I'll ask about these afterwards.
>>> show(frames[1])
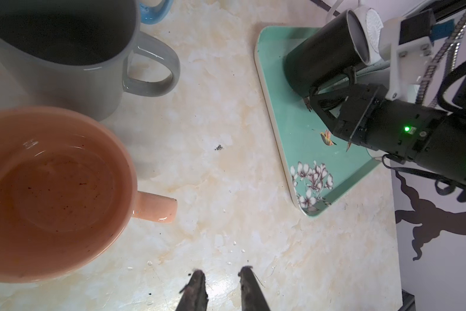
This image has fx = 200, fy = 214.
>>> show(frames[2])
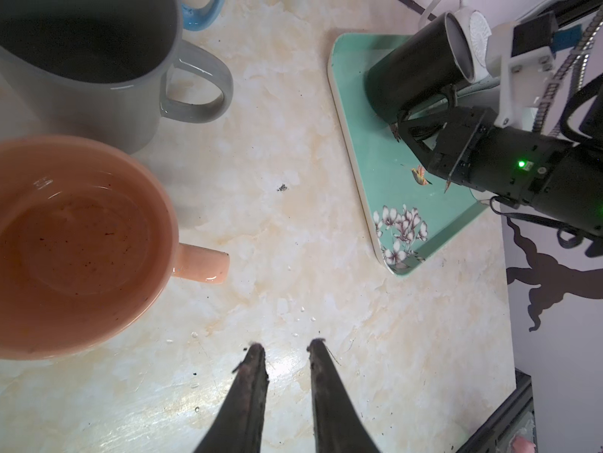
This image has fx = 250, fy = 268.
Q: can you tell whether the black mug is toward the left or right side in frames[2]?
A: right
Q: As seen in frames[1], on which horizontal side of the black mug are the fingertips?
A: left
